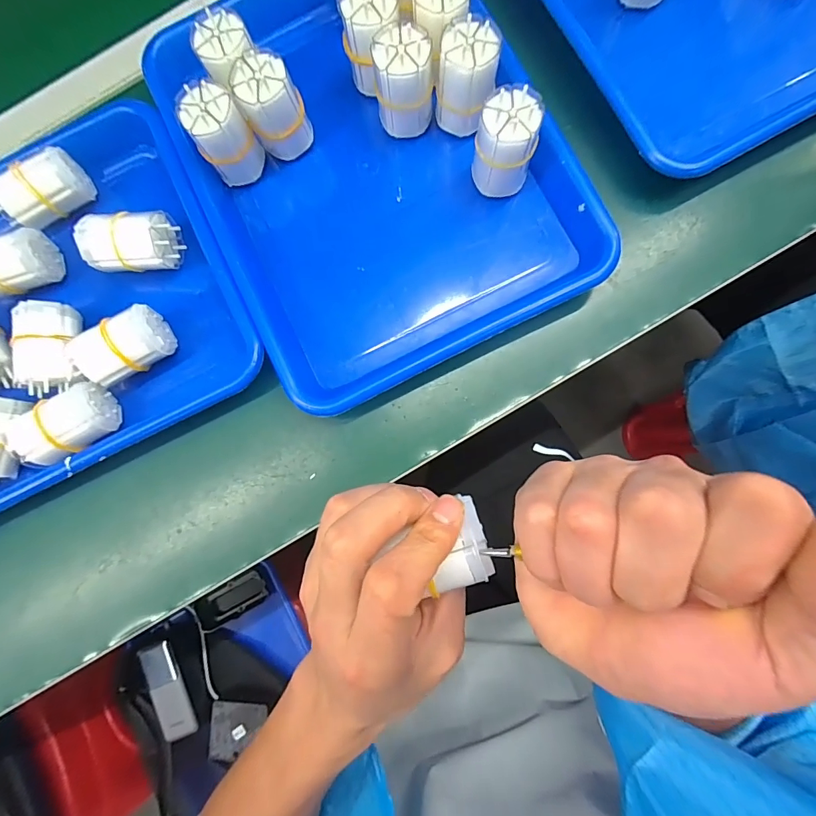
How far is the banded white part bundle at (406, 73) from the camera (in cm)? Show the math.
Opposite edges: (401, 21), (407, 139)
True span ≈ 8.2 cm
Span in pixels = sqrt((407 - 401)^2 + (139 - 21)^2) = 118 px
Focal length ≈ 420 px
Depth = focal length * true span / span in pixels = 420 * 8.2 / 118 = 29.2 cm
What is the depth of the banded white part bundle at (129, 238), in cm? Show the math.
Opposite edges: (76, 246), (187, 246)
True span ≈ 8.2 cm
Span in pixels = 187 - 76 = 111 px
Depth = focal length * true span / span in pixels = 420 * 8.2 / 111 = 31.0 cm
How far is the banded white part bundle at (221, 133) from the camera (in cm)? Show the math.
Opposite edges: (190, 84), (252, 184)
True span ≈ 8.4 cm
Span in pixels = sqrt((252 - 190)^2 + (184 - 84)^2) = 118 px
Depth = focal length * true span / span in pixels = 420 * 8.4 / 118 = 29.9 cm
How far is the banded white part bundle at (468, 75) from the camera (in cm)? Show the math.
Opposite edges: (474, 14), (460, 137)
True span ≈ 8.6 cm
Span in pixels = sqrt((474 - 460)^2 + (137 - 14)^2) = 124 px
Depth = focal length * true span / span in pixels = 420 * 8.6 / 124 = 29.1 cm
